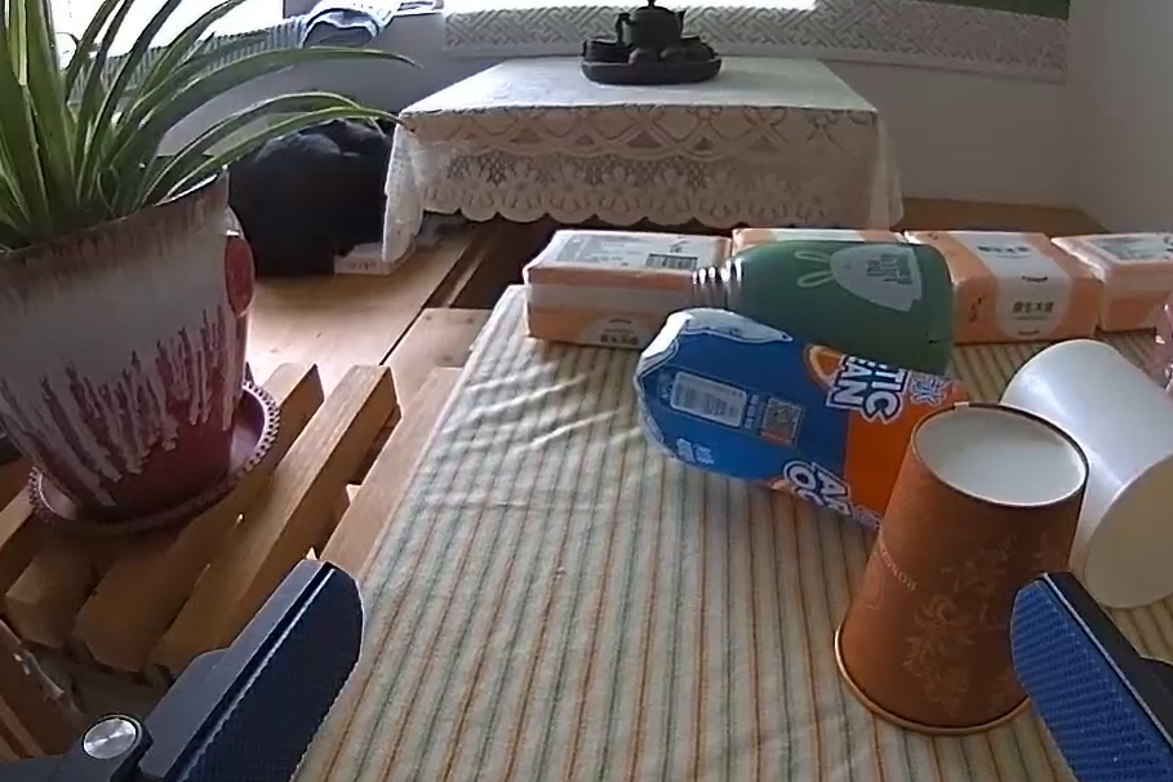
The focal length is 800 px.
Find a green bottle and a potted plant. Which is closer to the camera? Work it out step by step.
Green bottle: pixel (880, 301), depth ≈ 35.5 cm
Potted plant: pixel (56, 301), depth ≈ 22.9 cm
Comparison: 22.9 < 35.5
Closer to the camera: potted plant
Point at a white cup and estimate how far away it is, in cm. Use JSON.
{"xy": [1160, 511], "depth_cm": 23.3}
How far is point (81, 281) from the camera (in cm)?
23.5
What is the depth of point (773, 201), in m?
1.106
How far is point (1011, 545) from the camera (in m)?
0.188
